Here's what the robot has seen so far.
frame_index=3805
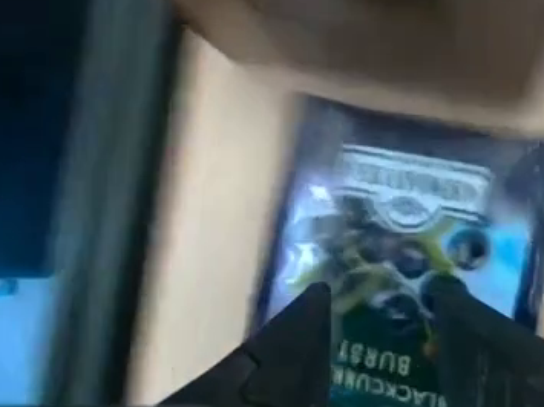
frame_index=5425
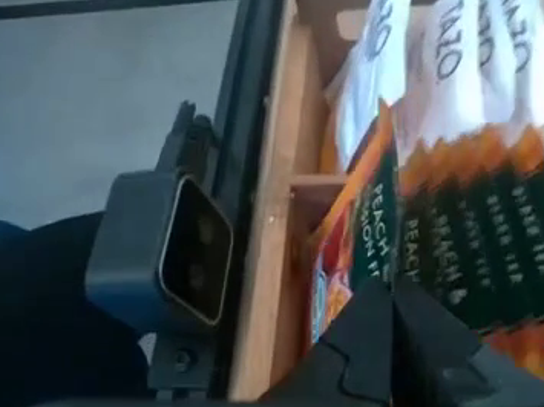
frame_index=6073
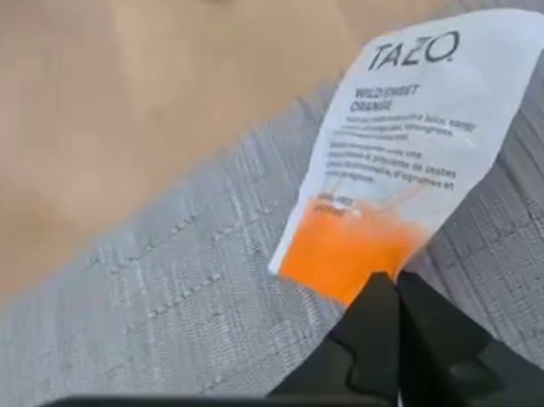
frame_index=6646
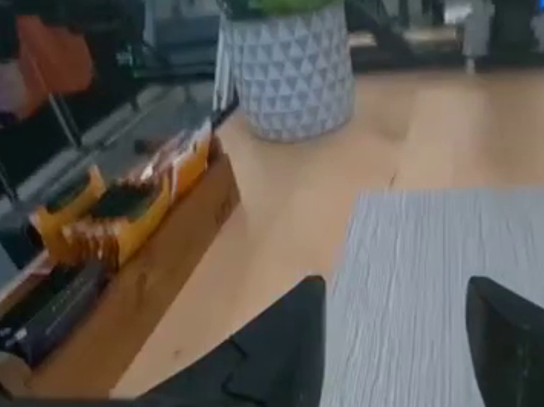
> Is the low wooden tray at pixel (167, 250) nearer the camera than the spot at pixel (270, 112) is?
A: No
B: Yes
B
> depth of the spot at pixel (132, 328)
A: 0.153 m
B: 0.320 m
B
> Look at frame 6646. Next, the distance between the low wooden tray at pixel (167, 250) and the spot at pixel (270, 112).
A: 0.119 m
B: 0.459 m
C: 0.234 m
C
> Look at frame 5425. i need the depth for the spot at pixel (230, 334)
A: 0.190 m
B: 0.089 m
A
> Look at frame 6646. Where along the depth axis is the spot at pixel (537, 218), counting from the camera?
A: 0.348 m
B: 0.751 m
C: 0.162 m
A
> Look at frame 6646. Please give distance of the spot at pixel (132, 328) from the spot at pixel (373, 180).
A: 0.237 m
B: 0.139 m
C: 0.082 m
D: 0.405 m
A
